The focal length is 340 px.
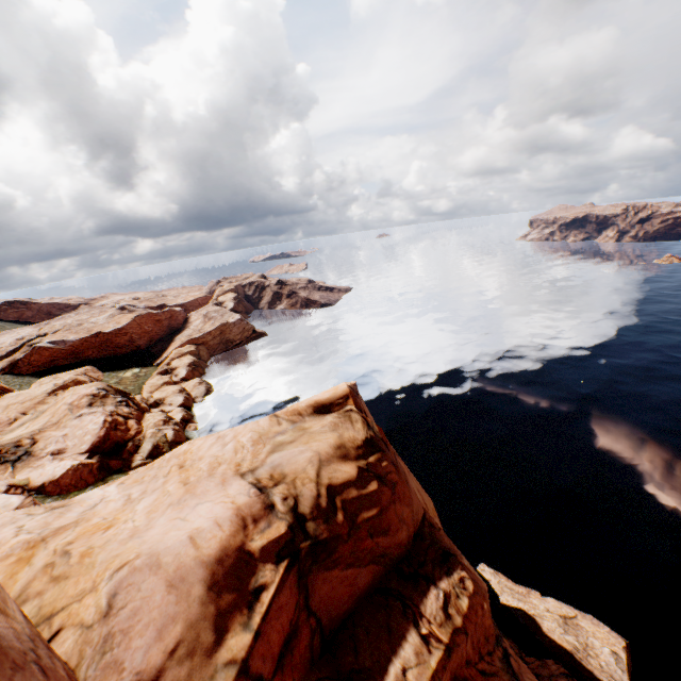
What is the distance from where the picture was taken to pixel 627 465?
35.6 m

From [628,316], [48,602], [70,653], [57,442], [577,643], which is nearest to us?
[70,653]

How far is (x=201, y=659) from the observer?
8.11 meters

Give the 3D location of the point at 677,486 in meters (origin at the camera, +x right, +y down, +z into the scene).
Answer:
(32.08, 13.94, 32.44)

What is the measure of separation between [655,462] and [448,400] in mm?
23238

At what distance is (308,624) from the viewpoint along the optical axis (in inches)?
404

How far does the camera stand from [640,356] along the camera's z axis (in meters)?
55.8

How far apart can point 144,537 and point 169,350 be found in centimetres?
7708

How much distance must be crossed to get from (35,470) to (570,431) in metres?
62.9

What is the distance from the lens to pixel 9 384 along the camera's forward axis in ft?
205

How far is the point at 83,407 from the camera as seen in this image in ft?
152

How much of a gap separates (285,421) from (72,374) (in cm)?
6464

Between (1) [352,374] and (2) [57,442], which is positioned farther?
(1) [352,374]

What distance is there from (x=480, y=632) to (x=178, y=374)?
2711 inches

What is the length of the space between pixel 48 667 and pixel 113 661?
459cm

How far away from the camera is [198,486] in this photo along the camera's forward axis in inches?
498

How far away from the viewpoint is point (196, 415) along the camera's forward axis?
57406 mm

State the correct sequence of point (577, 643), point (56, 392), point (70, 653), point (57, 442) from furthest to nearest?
point (56, 392) > point (57, 442) > point (577, 643) > point (70, 653)

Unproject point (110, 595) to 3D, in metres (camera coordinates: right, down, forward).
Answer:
(-5.74, 6.35, 8.48)

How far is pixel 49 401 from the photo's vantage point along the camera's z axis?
54.2 meters

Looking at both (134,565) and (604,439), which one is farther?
(604,439)

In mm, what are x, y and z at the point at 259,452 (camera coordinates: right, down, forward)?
(-3442, 4747, 14398)
